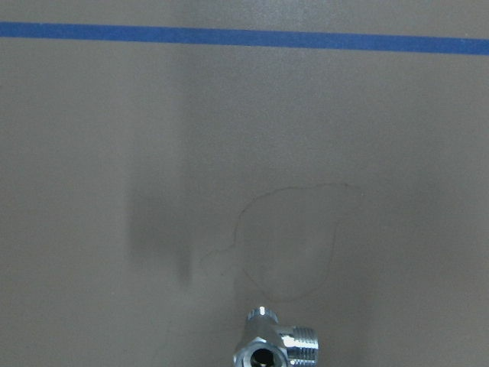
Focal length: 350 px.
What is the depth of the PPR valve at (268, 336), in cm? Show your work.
True size ≈ 3.9 cm
Opposite edges: (242, 336), (316, 336)
Apparent size = 316 − 242 = 74 px
Depth = focal length × true size ÷ apparent size = 350 × 3.9 ÷ 74 = 18.4 cm
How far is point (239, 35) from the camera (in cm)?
22.6
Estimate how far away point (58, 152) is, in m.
0.227
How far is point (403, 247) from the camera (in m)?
0.218
